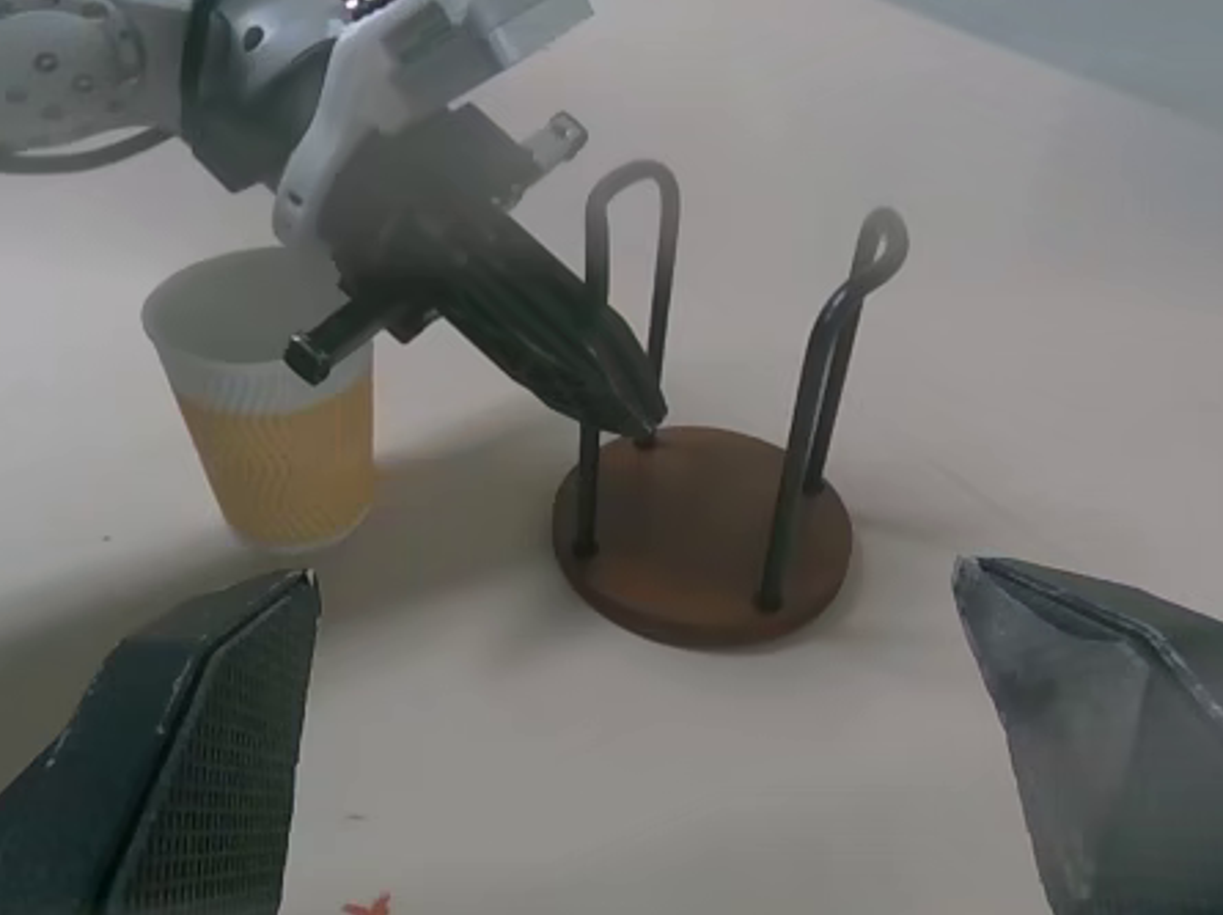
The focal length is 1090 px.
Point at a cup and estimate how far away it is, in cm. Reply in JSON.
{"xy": [284, 446], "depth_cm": 35.1}
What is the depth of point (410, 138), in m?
0.281
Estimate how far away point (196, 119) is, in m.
0.314
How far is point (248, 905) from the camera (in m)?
0.080
